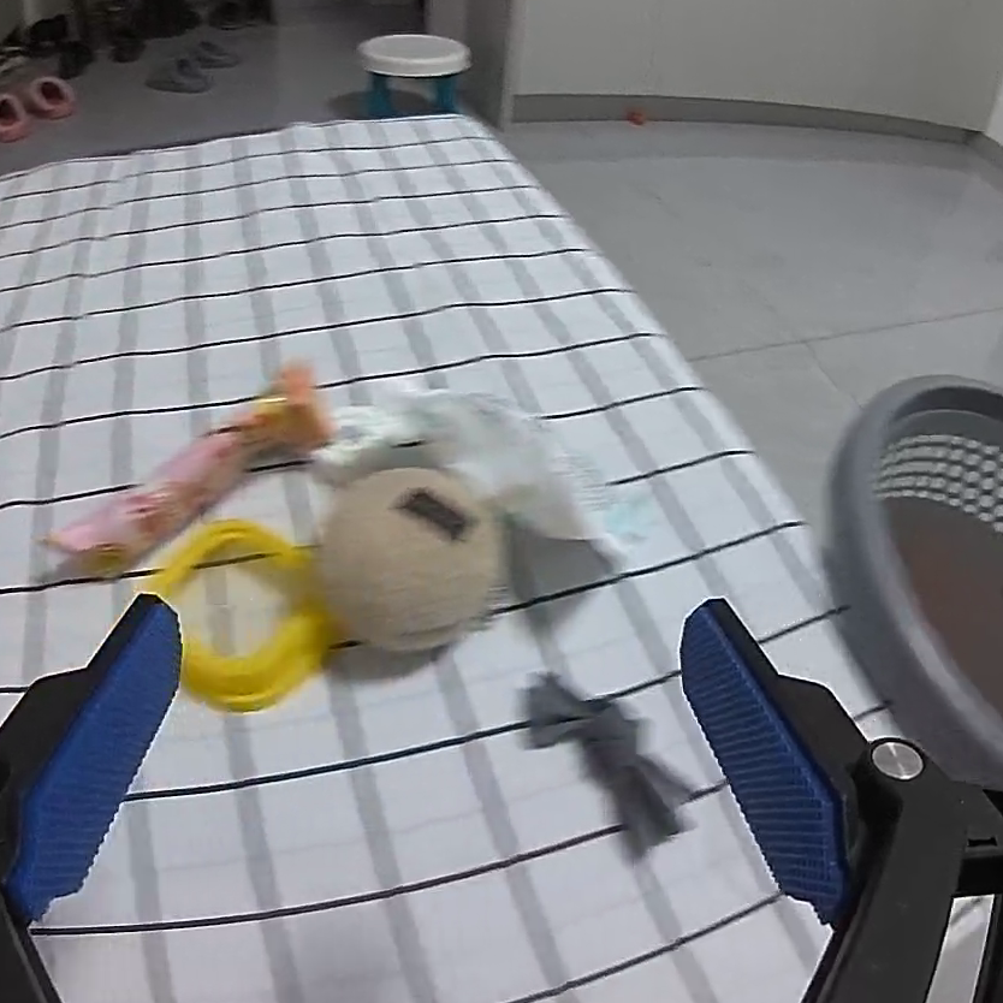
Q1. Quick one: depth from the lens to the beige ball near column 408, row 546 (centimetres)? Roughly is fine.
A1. roughly 24 cm

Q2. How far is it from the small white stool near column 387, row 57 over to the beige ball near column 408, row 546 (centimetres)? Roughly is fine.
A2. roughly 157 cm

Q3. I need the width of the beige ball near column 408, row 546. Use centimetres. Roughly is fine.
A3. roughly 7 cm

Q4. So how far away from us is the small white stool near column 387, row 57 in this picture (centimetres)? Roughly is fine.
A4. roughly 155 cm

